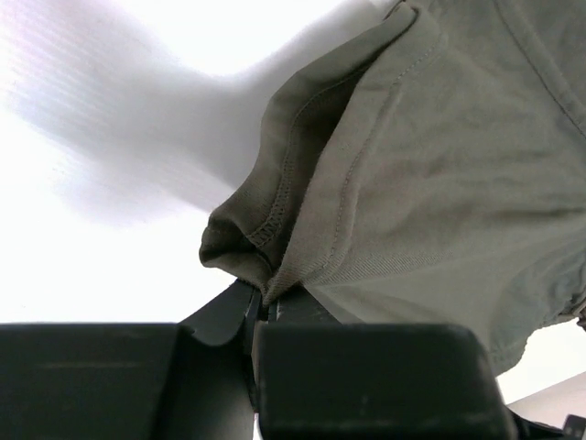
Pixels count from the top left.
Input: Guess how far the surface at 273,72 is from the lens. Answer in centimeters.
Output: approx. 16.8 centimeters
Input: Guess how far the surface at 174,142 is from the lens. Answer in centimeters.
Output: approx. 18.4 centimeters
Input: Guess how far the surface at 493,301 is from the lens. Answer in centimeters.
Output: approx. 29.0 centimeters
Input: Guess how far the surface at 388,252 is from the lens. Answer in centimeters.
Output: approx. 20.9 centimeters
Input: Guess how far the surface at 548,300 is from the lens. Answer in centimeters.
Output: approx. 32.3 centimeters
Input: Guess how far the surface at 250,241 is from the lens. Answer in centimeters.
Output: approx. 14.1 centimeters
